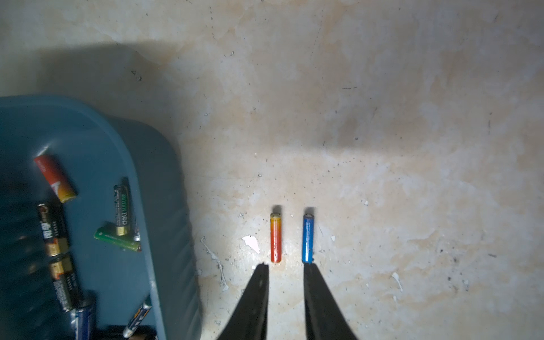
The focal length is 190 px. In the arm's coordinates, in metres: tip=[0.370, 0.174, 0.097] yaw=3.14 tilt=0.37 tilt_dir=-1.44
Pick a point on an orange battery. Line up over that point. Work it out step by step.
Orange battery: pixel (274, 216)
Where the gripper would land: (282, 218)
Offset right in the image ≈ -0.006 m
Offset up in the image ≈ 0.001 m
Image right, in the arm's axes = (cos(yaw), sin(yaw)) = (cos(3.14), sin(3.14)) = (-1.000, 0.002)
Image up, in the arm's axes = (-sin(yaw), cos(yaw)) = (-0.002, -1.000)
Move = offset right × image right + offset up × image up = -0.006 × (-1.000, 0.002) + 0.001 × (-0.002, -1.000) = (0.006, -0.001) m
New position = tip + move = (0.370, 0.174) + (0.006, -0.001) = (0.376, 0.173) m
Length of the move = √(0.006² + (-0.001)²) = 0.006 m
Lined up already (within 0.02 m)? 0.006 < 0.02, so yes
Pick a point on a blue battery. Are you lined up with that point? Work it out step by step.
Blue battery: pixel (308, 217)
Where the gripper would land: (282, 218)
Offset right in the image ≈ 0.024 m
Offset up in the image ≈ 0.001 m
Image right, in the arm's axes = (cos(yaw), sin(yaw)) = (cos(3.14), sin(3.14)) = (-1.000, 0.002)
Image up, in the arm's axes = (-sin(yaw), cos(yaw)) = (-0.002, -1.000)
Move = offset right × image right + offset up × image up = 0.024 × (-1.000, 0.002) + 0.001 × (-0.002, -1.000) = (-0.024, -0.001) m
New position = tip + move = (0.370, 0.174) + (-0.024, -0.001) = (0.346, 0.173) m
Length of the move = √((-0.024)² + (-0.001)²) = 0.024 m
Lined up (within 0.02 m)? 0.024 ≥ 0.02, so no
